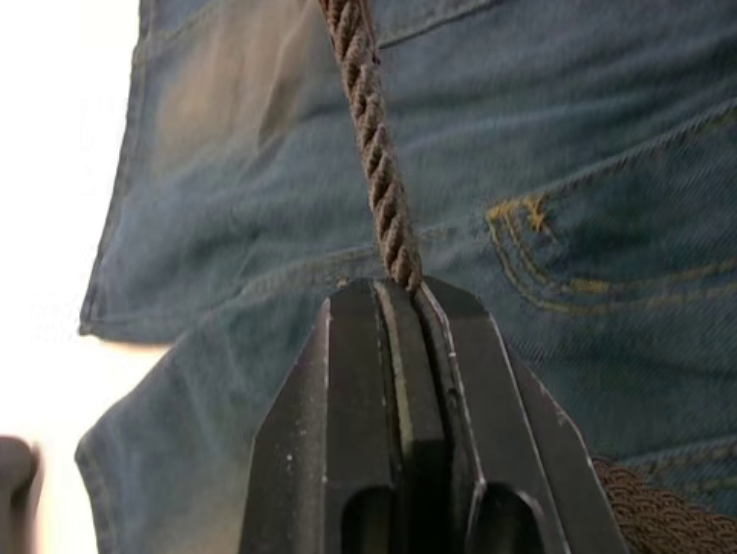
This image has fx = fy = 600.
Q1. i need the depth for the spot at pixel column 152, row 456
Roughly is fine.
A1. 32 cm

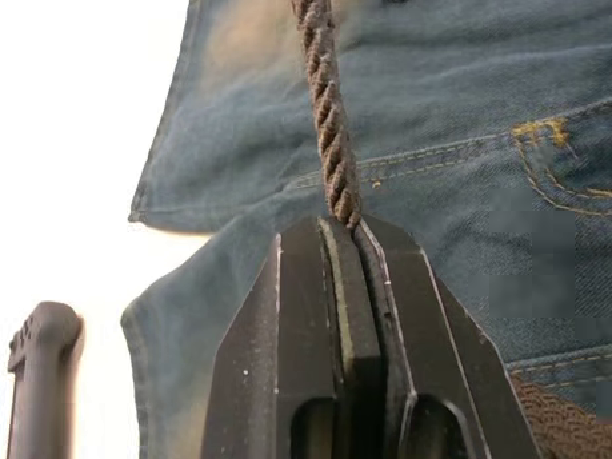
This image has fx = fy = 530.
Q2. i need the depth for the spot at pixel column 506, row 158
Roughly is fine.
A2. 20 cm

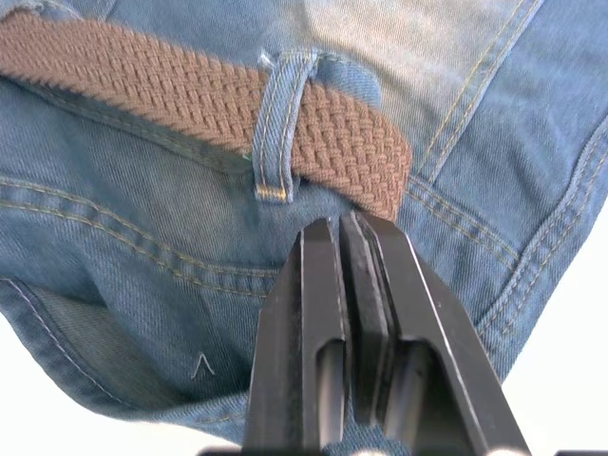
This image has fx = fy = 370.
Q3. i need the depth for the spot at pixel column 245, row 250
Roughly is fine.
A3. 11 cm

